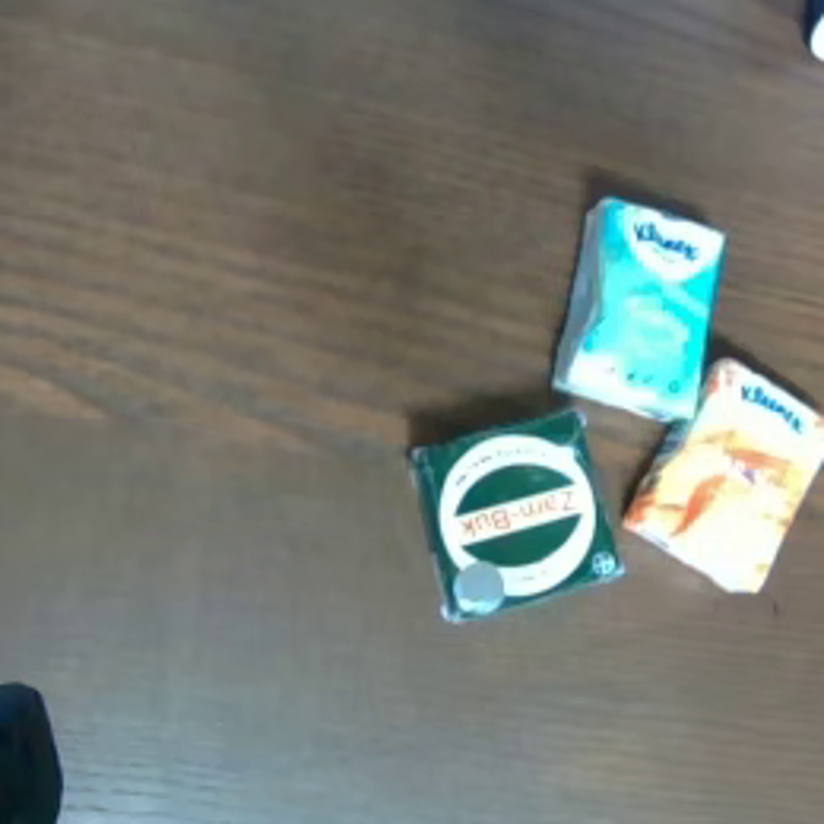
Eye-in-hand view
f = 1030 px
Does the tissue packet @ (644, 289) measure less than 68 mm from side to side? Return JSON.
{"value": true}

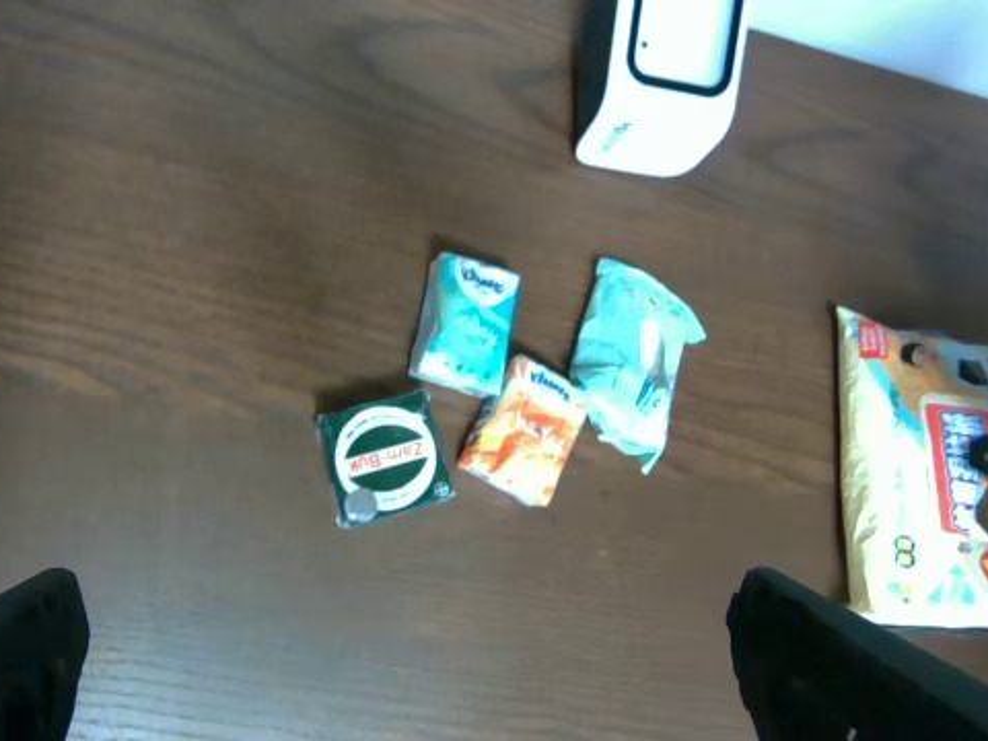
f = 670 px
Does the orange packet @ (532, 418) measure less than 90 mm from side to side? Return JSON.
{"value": true}

